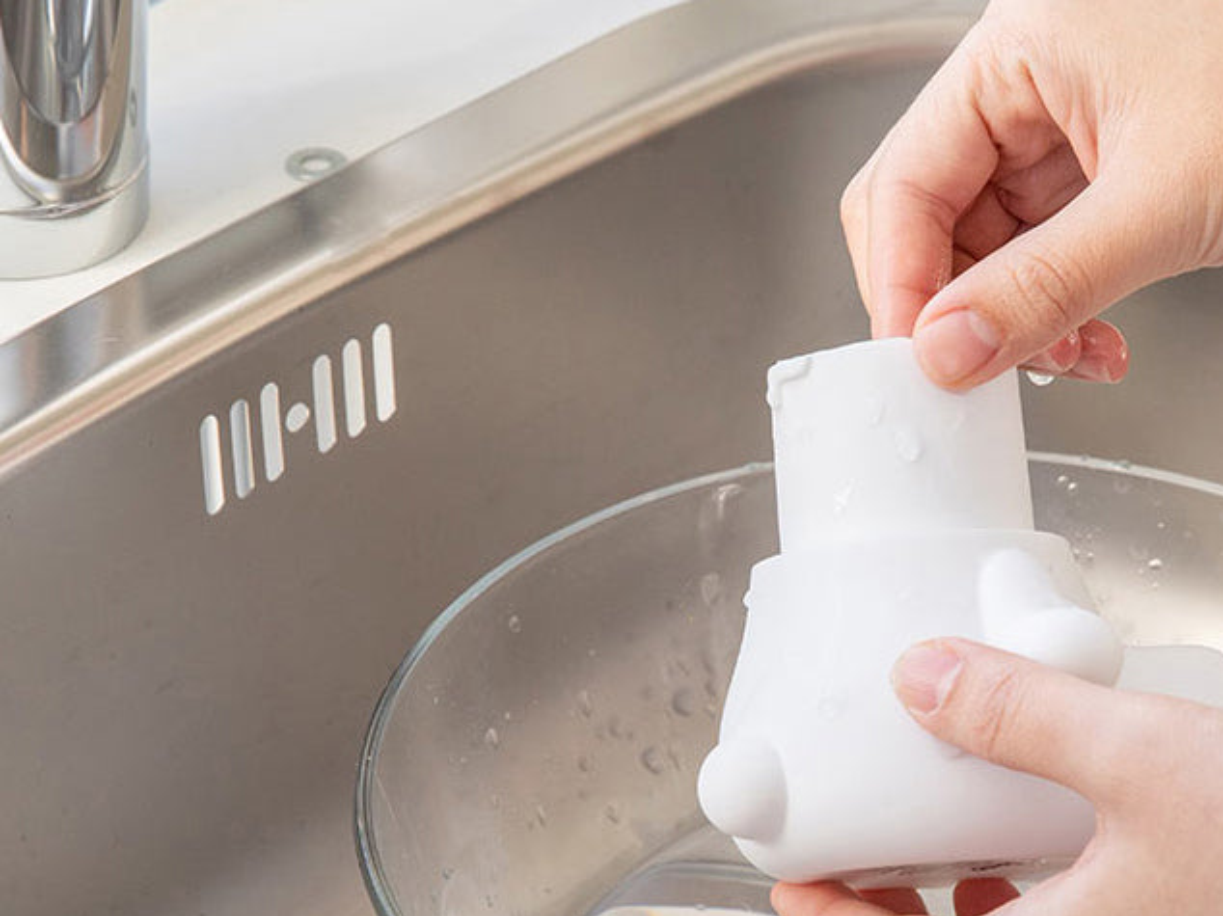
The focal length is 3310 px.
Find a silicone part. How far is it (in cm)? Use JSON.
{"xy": [886, 591], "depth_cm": 70.7}
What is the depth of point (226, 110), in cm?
103.1
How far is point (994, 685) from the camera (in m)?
0.676
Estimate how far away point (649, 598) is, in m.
0.916
